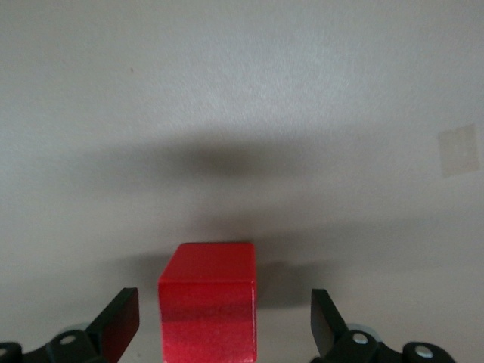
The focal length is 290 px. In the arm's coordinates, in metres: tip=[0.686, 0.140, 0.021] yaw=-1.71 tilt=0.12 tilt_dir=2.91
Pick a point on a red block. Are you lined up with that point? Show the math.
Red block: at (208, 306)
Going straight down, the gripper lands at: (225, 295)
Gap right in the picture ≈ -0.006 m
Gap up in the picture ≈ 0.008 m, after correcting for the viewing angle (in raw pixels, the point is below the landing spot)
Picture right, in the arm's axes = (cos(yaw), sin(yaw)) = (cos(-1.71), sin(-1.71)) = (-0.139, -0.990)
Picture up, in the arm's axes = (-sin(yaw), cos(yaw)) = (0.990, -0.139)
Move = gap right · picture right + gap up · picture up = -0.006 · (-0.139, -0.990) + 0.008 · (0.990, -0.139) = (0.009, 0.005) m
Target = tip + move = (0.686, 0.140) + (0.009, 0.005) = (0.695, 0.145) m
Length of the move = √(0.009² + 0.005²) = 0.010 m
Lined up (within 0.02 m)? 0.010 < 0.02, so yes
